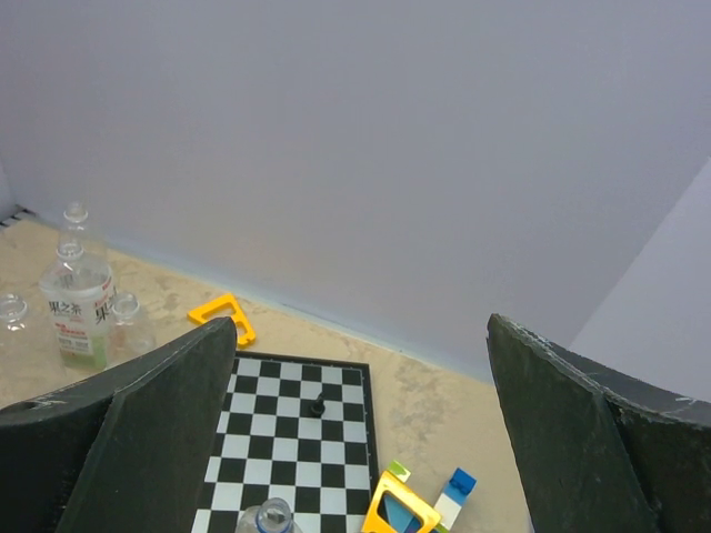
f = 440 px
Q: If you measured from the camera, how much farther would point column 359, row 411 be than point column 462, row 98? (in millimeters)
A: 104
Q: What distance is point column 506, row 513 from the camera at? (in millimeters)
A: 666
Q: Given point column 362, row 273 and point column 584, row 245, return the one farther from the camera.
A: point column 362, row 273
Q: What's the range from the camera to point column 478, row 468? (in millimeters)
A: 716
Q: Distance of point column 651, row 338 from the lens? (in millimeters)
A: 628
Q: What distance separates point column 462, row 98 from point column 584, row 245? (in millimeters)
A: 305
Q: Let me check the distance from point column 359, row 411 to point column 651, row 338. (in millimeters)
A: 455
